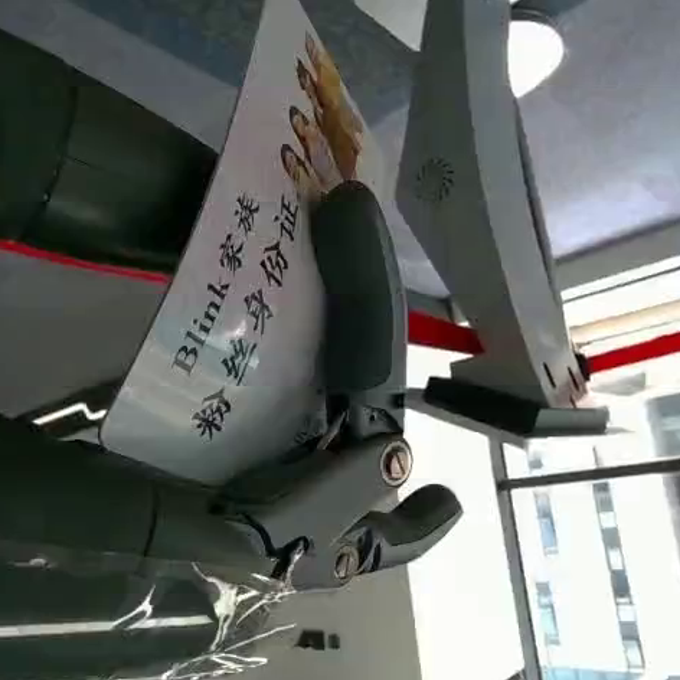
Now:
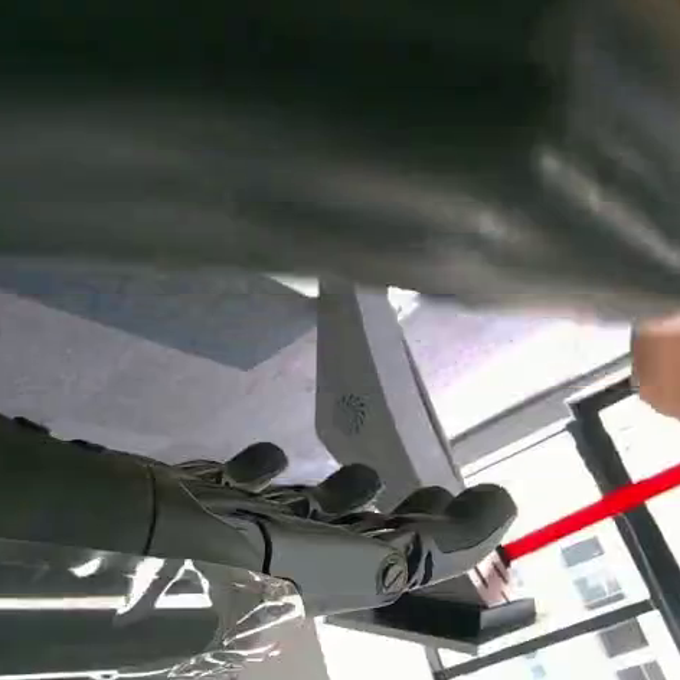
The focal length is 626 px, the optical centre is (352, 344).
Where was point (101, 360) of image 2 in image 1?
[186, 111]
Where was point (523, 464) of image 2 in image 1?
[634, 298]
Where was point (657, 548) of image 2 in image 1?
out of view
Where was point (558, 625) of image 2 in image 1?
[634, 459]
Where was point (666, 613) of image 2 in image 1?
out of view
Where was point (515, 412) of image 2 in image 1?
[637, 239]
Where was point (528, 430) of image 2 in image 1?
[647, 259]
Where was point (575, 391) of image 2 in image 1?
out of view
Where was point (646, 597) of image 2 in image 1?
out of view
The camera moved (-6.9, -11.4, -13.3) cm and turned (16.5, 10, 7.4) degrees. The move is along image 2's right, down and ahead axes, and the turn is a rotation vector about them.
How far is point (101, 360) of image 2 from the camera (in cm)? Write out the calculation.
Match in image 1: (186, 111)
Lens distortion: small
Without the rotation = (186, 111) rotated by (-16.5, -10, -7.4) degrees = (58, 323)
Disparity in x = 58 - 101 = -43 px
Pixels from centre = 58 - 352 = -294 px
Depth = (focal length · move right - pixels from centre · move ahead) / disparity = (626 · (-6.9) - (-294) · (-13.3)) / (-43) = (-4319.4 - 3910.2) / (-43) = -8229.6 / (-43) = 191.4 cm
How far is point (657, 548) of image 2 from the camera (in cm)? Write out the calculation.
Match in image 1: out of view, so can't triangulate
Depth ≈ 305.8 cm
